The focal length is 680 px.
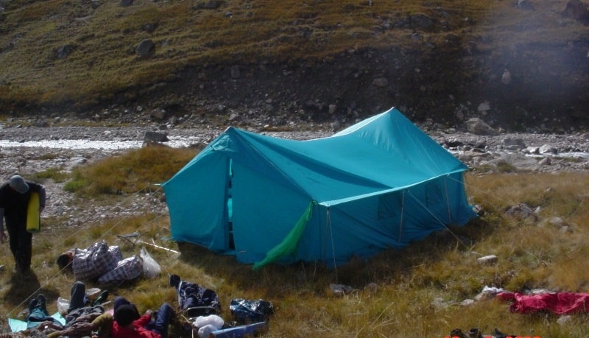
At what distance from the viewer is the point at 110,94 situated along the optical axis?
37531 millimetres

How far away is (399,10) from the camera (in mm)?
42719

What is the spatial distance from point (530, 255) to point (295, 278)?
3.39 m

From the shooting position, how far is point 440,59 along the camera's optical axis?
3716 centimetres

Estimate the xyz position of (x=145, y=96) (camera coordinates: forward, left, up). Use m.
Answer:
(36.94, 8.12, 3.97)

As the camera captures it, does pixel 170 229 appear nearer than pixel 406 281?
No

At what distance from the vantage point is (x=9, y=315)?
896cm

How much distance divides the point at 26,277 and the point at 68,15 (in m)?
44.6

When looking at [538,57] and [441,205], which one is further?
[538,57]

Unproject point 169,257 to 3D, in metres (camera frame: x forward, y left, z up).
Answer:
(11.26, 2.07, -1.47)

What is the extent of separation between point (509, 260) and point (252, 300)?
3861mm

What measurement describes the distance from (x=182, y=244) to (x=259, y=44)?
29.2 metres

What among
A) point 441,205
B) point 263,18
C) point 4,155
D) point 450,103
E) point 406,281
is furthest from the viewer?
point 263,18

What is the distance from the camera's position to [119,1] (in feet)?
168

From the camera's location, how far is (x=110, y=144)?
93.0 feet

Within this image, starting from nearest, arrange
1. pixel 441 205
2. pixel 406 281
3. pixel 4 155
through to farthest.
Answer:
1. pixel 406 281
2. pixel 441 205
3. pixel 4 155

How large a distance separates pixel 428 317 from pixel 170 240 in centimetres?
562

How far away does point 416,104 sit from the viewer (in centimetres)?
3400

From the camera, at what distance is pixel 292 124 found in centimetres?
3288

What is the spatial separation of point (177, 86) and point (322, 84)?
798 cm

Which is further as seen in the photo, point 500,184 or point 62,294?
point 500,184

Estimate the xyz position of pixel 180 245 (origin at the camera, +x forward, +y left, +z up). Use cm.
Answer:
(1174, 197, -133)

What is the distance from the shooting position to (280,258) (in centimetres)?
1012
